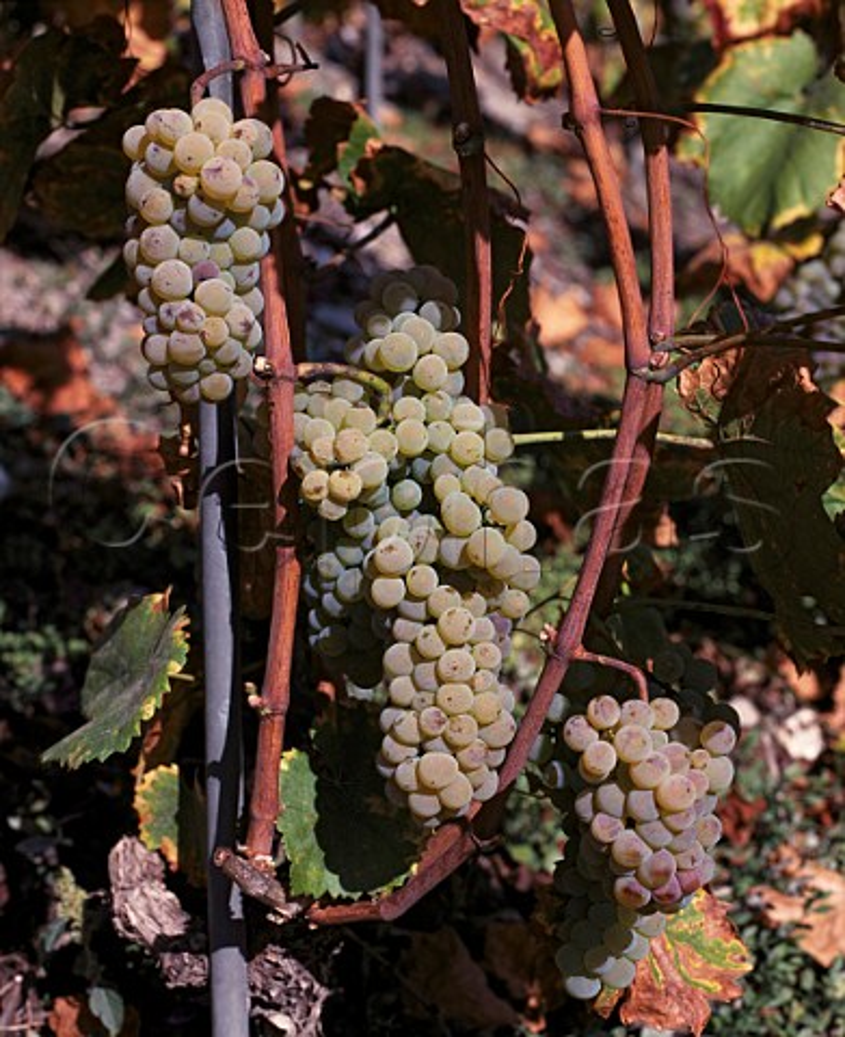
Sanity check: how long is the large grape bunch @ 418,545 really in meters? Roughly 0.192 metres.
What's the biggest dimension of the small grape bunch @ 640,815 in meters? Roughly 0.107 metres.
Figure out the length of the grape stem @ 604,435. [meters] Roughly 0.076 metres.
Does the small grape bunch @ 640,815 have a width larger than 0.1 metres? No.
Determine the physical width of the large grape bunch @ 418,545. [meters] Roughly 0.078 metres.
